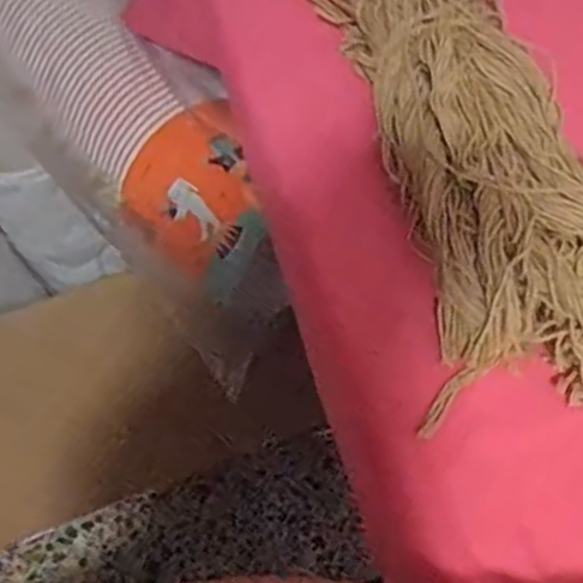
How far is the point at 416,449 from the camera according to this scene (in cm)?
34.2

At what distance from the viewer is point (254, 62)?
0.475 m

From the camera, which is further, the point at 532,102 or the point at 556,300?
the point at 532,102

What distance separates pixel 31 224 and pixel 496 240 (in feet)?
2.361

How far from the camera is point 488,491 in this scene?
0.322 meters

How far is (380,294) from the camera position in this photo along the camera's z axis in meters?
0.391

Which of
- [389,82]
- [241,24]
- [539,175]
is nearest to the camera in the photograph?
[539,175]

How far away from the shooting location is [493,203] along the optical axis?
366 mm

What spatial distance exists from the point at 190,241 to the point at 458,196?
308 millimetres

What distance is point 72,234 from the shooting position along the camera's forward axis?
98.9 centimetres

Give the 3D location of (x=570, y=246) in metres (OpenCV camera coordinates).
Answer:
(0.133, -0.021, 0.345)

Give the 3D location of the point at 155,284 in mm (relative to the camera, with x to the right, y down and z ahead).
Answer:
(-118, -4, 685)

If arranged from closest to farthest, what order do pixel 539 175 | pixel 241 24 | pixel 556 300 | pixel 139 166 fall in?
pixel 556 300, pixel 539 175, pixel 241 24, pixel 139 166

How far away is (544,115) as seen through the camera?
396mm

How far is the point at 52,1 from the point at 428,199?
0.613m

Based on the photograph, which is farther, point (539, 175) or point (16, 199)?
point (16, 199)

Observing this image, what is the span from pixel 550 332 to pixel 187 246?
36.8cm

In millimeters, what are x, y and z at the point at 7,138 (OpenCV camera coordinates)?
(-328, -176, 948)

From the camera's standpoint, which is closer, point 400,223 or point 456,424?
point 456,424

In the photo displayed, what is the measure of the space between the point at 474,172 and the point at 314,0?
176 millimetres

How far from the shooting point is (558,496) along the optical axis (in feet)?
1.047

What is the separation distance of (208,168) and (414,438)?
13.21 inches

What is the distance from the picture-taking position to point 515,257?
1.112 ft
